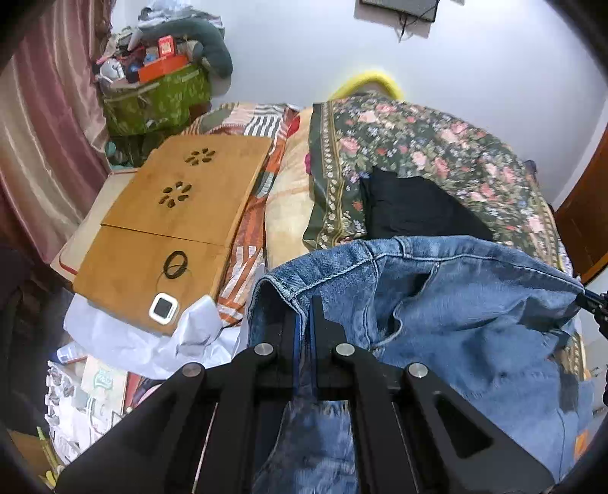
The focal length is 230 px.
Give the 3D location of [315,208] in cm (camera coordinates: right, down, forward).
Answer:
(1.7, -6.4, 39.7)

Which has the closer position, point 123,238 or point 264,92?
point 123,238

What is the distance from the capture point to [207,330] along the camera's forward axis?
0.295 m

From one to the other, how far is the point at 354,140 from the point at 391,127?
0.128 metres

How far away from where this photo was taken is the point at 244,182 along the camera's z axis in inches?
18.31

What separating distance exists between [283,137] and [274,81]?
2.666 feet

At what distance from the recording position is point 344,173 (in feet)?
1.466

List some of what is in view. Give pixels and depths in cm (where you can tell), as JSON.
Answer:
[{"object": "wooden lap table", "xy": [170, 212], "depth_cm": 40.3}, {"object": "cluttered green bag", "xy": [160, 99], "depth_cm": 83.3}, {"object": "brown door", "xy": [585, 227]}]

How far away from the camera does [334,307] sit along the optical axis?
0.135 m

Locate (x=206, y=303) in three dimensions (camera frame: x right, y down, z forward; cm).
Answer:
(-13.7, 8.0, 29.7)

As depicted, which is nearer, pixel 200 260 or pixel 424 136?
pixel 200 260

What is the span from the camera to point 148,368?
0.306 meters

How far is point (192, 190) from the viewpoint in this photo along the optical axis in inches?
17.36

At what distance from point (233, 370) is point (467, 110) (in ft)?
5.516

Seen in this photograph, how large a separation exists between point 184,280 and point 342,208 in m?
0.296

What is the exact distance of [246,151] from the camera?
53.1 cm

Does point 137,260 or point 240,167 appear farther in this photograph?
point 240,167

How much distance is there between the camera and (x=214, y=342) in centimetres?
30.7
